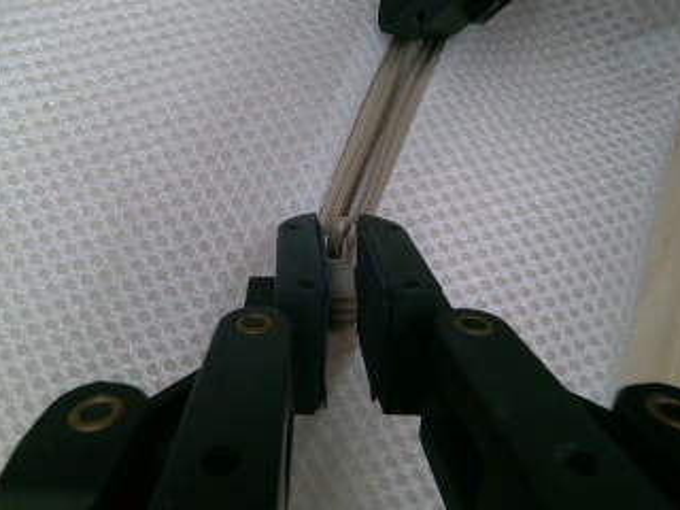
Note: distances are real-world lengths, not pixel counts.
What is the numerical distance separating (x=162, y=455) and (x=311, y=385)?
0.085ft

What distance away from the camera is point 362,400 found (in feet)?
0.37

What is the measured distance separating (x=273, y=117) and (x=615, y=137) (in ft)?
0.34

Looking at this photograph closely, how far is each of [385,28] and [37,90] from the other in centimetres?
9.9

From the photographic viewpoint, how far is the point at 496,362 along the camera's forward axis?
65mm

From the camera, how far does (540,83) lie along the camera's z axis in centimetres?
15.0

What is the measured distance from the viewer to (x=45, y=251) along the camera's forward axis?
11.2 centimetres

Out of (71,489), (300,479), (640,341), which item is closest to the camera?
(71,489)

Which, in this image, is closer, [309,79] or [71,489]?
[71,489]

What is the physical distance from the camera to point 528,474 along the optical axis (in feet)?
0.16

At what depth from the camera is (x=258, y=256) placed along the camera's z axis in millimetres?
122

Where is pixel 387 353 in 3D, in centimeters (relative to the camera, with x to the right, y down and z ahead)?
(0.8, 1.7, 7.8)

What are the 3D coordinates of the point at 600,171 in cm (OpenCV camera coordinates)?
(7.7, -2.5, 14.3)

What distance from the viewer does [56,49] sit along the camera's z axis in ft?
0.41

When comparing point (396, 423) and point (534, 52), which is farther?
point (534, 52)

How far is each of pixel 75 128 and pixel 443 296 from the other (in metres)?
0.11

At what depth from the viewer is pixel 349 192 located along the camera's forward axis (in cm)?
11.7

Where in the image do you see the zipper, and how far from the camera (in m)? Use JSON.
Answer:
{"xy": [381, 137], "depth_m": 0.134}
